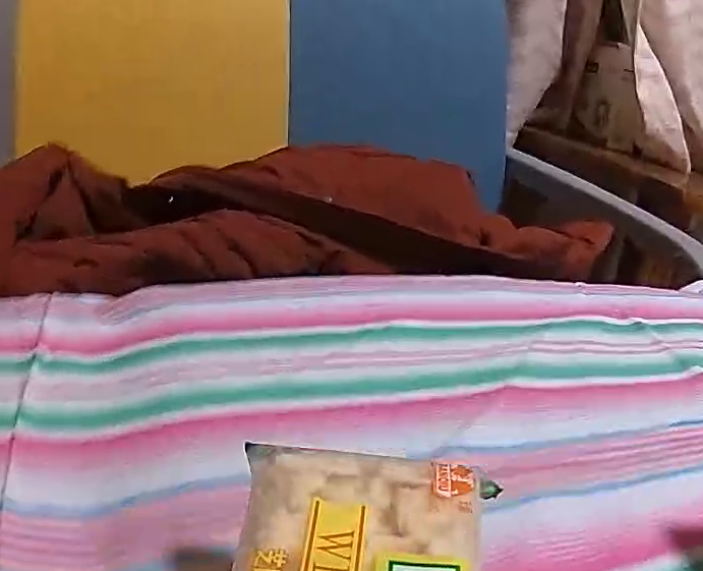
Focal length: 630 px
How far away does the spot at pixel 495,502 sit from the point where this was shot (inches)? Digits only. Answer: 8.1
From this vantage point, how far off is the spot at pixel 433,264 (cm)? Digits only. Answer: 48.9
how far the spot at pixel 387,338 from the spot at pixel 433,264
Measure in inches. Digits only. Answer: 7.5
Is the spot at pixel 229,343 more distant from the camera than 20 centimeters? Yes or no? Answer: Yes.
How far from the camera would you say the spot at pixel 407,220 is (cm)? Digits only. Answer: 51.4
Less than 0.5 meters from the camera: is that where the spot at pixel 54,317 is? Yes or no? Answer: Yes.
